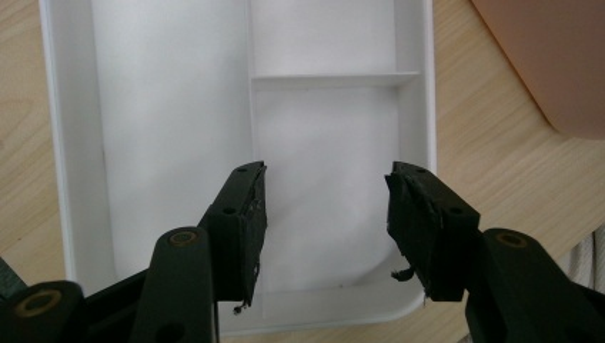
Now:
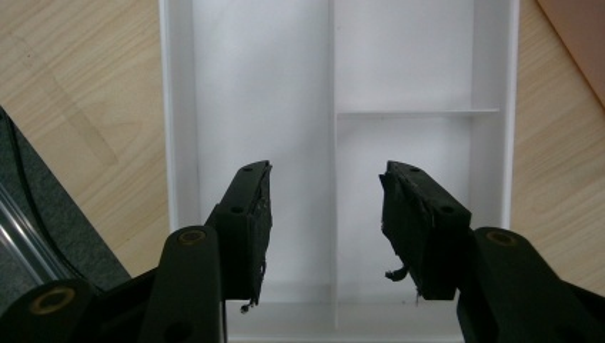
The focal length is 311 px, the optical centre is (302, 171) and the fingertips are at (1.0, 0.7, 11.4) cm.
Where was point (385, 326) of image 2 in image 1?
[319, 311]
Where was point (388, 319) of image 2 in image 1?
[323, 304]
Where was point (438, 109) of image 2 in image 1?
[361, 73]
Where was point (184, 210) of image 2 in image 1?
[82, 207]
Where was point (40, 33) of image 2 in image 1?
out of view
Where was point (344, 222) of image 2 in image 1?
[272, 201]
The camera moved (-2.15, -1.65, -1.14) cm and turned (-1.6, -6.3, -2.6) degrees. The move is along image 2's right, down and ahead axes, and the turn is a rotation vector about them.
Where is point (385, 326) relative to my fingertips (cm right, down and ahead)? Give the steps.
Match in image 1: (319, 311)
Lens distortion: small
Without the rotation = (319, 311) rotated by (1.6, 6.3, 2.6) degrees = (347, 304)
Disparity in x = 347 - 385 = -38 px
Pixels from centre = 347 - 302 = 45 px
Depth = (focal length * move right - pixels from centre * move ahead) / disparity = (311 * (-2.15) - 45 * (-1.14)) / (-38) = (-668.65 - (-51.3)) / (-38) = -617.35 / (-38) = 16.2 cm
Right of the camera = (x - centre x) * depth / focal length = (385 - 302) * 16.2 / 311 = 4.3 cm
Down from the camera = (y - centre y) * depth / focal length = (326 - 171) * 16.2 / 311 = 8.1 cm
Offset = (right, down, depth) - fingertips = (4.3, 8.1, 16.2) - (1.0, 0.7, 11.4) = (3.3, 7.4, 4.8) cm
Would closing now pinch that exact spot? no
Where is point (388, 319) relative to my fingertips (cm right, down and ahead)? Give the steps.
Match in image 1: (323, 304)
Lens distortion: small
Without the rotation = (323, 304) rotated by (1.6, 6.3, 2.6) degrees = (351, 297)
Disparity in x = 351 - 388 = -37 px
Pixels from centre = 351 - 302 = 49 px
Depth = (focal length * move right - pixels from centre * move ahead) / disparity = (311 * (-2.15) - 49 * (-1.14)) / (-37) = (-668.65 - (-55.86)) / (-37) = -612.79 / (-37) = 16.6 cm
Right of the camera = (x - centre x) * depth / focal length = (388 - 302) * 16.6 / 311 = 4.6 cm
Down from the camera = (y - centre y) * depth / focal length = (319 - 171) * 16.6 / 311 = 7.9 cm
Offset = (right, down, depth) - fingertips = (4.6, 7.9, 16.6) - (1.0, 0.7, 11.4) = (3.6, 7.2, 5.2) cm
Would closing now pinch that exact spot? no
